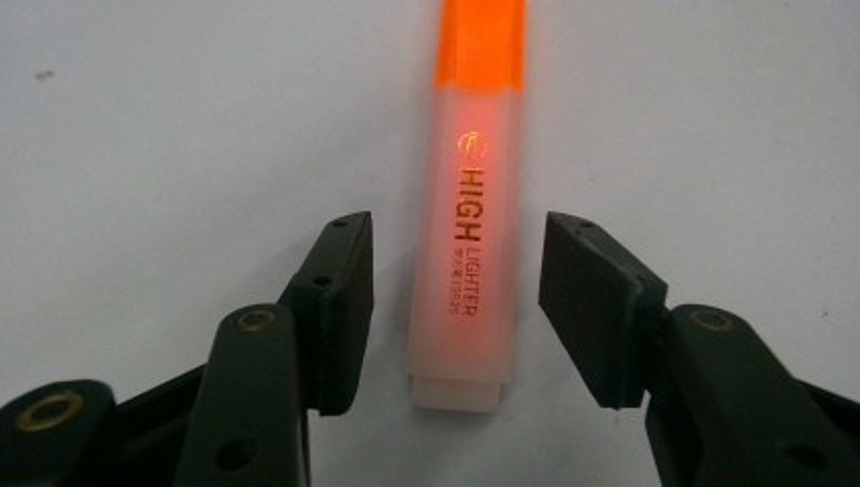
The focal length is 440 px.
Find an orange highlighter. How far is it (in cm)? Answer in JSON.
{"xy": [461, 323], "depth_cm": 9.6}
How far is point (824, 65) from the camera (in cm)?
12.9
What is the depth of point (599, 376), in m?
0.078
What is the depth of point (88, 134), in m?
0.128
